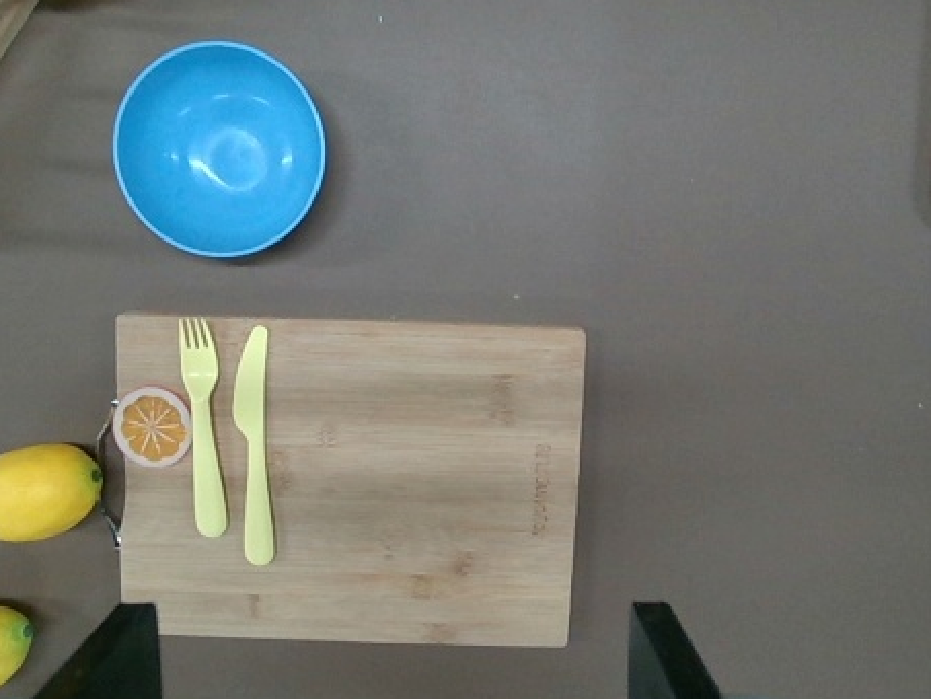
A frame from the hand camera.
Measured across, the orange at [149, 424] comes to 0.054 m.
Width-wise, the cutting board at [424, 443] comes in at 0.323 m.
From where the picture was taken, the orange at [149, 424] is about 0.562 m away.
